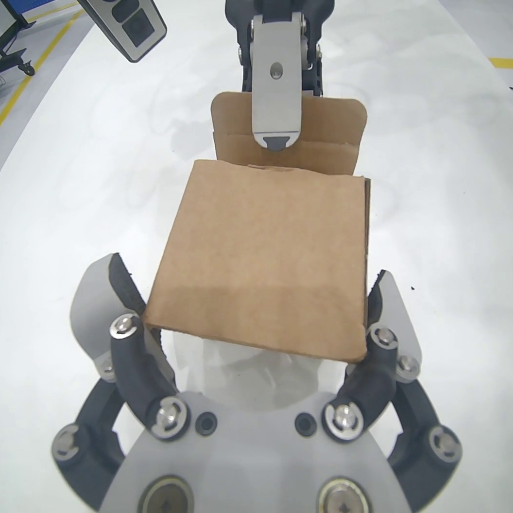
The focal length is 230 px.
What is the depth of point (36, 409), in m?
0.14
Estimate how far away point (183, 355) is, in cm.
15.4
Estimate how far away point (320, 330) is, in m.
0.08
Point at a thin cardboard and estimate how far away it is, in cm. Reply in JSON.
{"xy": [263, 262], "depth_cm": 8.9}
